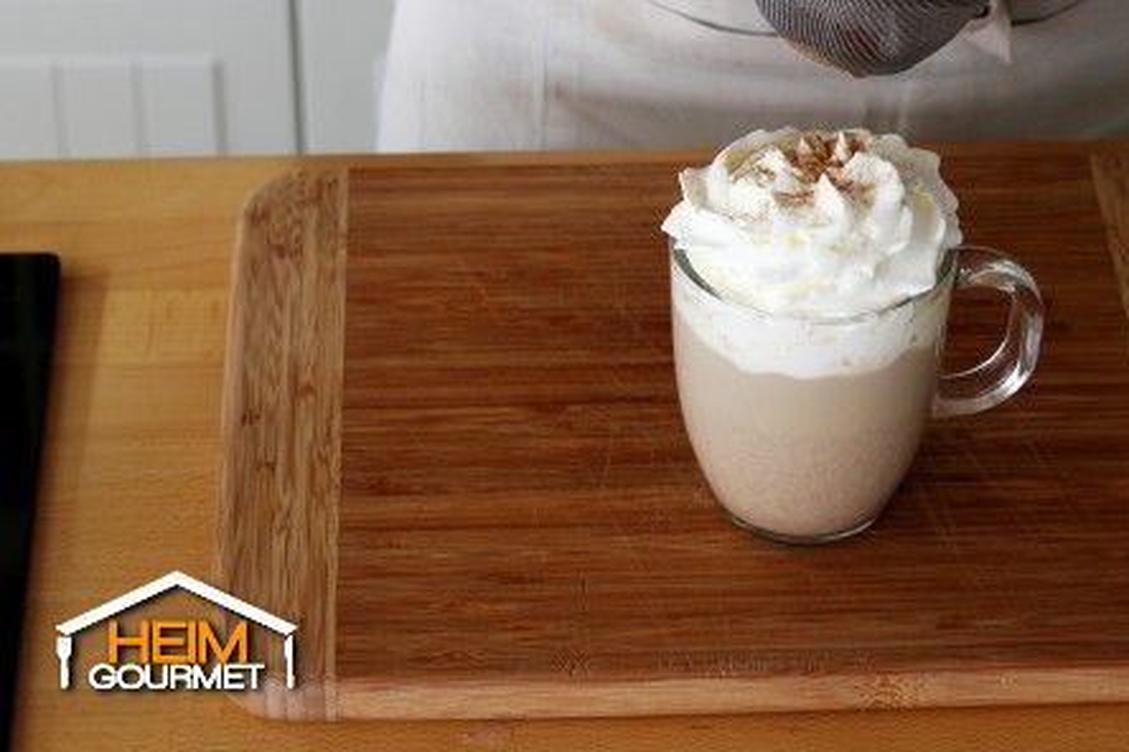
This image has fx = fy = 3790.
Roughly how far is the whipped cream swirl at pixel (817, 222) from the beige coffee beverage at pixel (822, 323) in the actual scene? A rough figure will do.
roughly 0.03 m
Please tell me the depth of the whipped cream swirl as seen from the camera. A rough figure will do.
roughly 1.14 m
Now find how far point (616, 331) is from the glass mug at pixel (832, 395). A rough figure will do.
roughly 0.14 m
